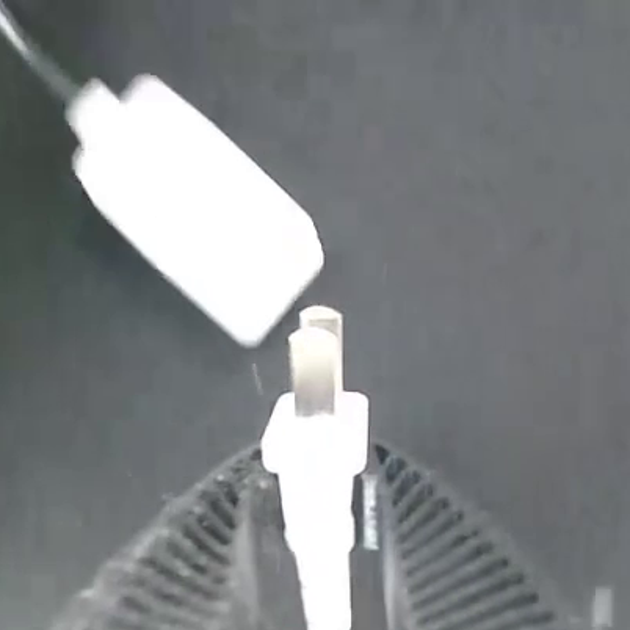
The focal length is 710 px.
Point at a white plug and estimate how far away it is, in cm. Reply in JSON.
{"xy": [168, 179], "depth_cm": 15.3}
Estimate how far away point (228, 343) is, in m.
0.179
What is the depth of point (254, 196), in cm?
16.1
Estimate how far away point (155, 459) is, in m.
0.177
